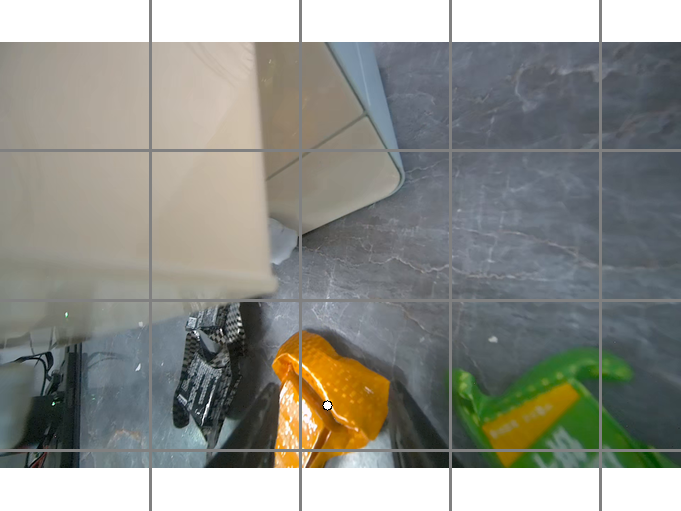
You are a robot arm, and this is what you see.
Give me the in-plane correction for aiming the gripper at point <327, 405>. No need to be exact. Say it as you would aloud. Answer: Three millimetres left / twenty millimetres down
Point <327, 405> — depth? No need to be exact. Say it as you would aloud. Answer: One hundred ten millimetres
